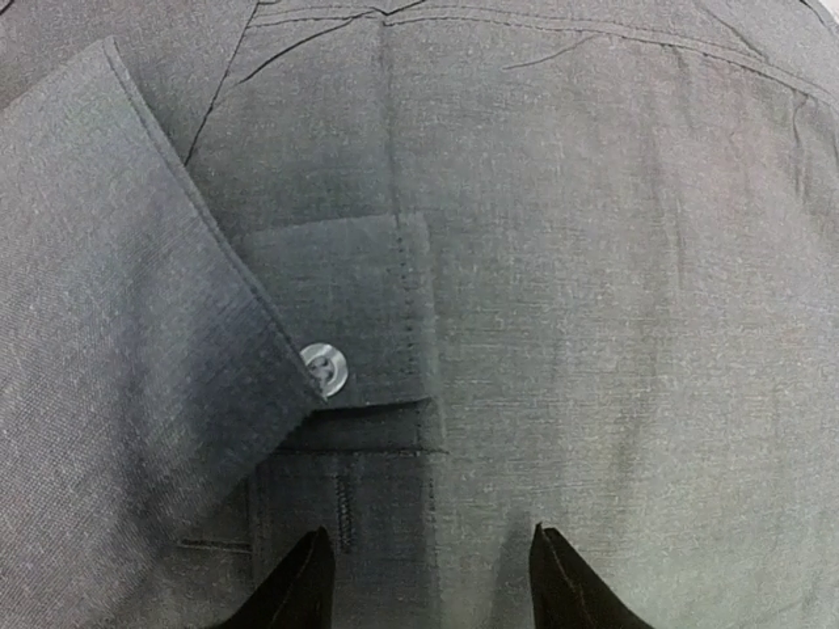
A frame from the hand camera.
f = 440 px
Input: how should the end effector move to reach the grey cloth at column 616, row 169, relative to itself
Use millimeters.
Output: Right 56 millimetres / up 79 millimetres / forward 66 millimetres
